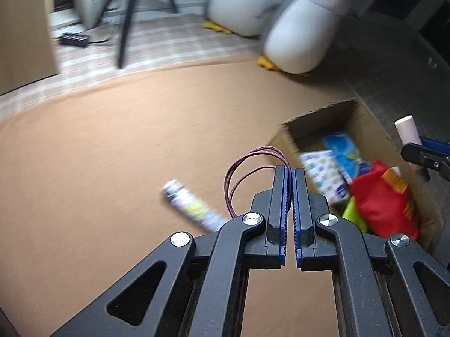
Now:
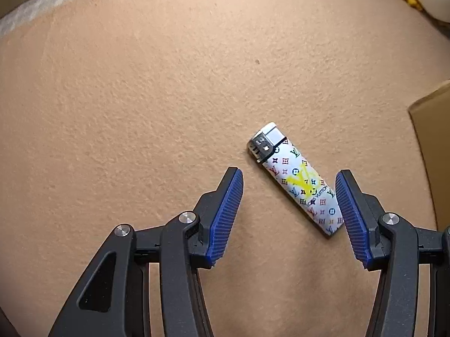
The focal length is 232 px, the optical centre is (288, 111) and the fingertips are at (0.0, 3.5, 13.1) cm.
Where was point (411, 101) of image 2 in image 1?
[262, 146]
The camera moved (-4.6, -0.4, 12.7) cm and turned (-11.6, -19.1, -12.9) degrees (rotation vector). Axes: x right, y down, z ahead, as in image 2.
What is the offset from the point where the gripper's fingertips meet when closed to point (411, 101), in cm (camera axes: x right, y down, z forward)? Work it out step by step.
In image 1: (262, 146)
Lens distortion: too large to triangulate
Depth by eye ≈ 21.3 cm
Right of the camera ≈ 12.5 cm
Down from the camera ≈ -1.1 cm
Offset = (right, down, depth) − fingertips = (12.5, -1.1, 21.3) − (0.0, 3.5, 13.1) = (12.5, -4.6, 8.2) cm
Between the fingers? no
